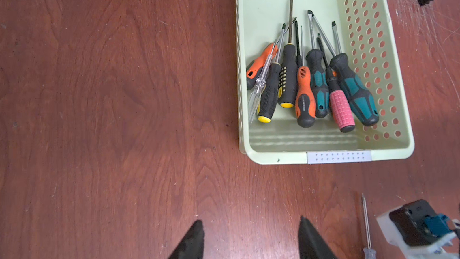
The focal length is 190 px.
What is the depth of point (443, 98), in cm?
37.9
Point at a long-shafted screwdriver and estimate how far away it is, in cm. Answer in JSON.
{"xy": [319, 88], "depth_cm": 29.0}
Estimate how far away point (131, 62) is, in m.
0.262
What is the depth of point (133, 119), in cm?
24.8
